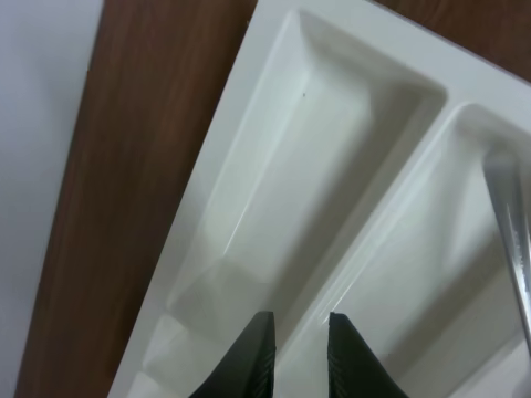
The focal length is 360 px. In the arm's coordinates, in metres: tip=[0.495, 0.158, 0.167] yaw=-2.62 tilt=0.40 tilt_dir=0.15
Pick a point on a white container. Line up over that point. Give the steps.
White container: pixel (335, 219)
Spot straight below the gripper: (378, 201)
Offset right in the picture ≈ -0.037 m
Offset up in the picture ≈ -0.030 m
Picture right, in the arm's axes = (cos(yaw), sin(yaw)) = (cos(-2.62), sin(-2.62)) = (-0.867, -0.498)
Picture up, in the arm's axes = (-sin(yaw), cos(yaw)) = (0.498, -0.867)
Move = offset right × picture right + offset up × picture up = -0.037 × (-0.867, -0.498) + (-0.030) × (0.498, -0.867) = (0.017, 0.044) m
New position = tip + move = (0.495, 0.158) + (0.017, 0.044) = (0.512, 0.202) m
Distance to move = √(0.017² + 0.044²) = 0.047 m
Already lined up (within 0.02 m)? 0.047 ≥ 0.02, so no
